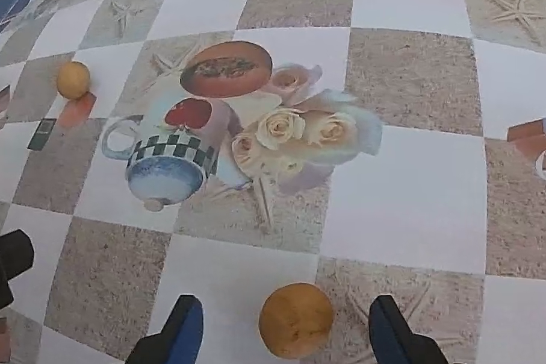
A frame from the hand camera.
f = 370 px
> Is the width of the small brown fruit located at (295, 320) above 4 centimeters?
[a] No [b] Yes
a
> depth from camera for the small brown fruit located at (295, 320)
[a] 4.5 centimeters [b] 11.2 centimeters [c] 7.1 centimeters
b
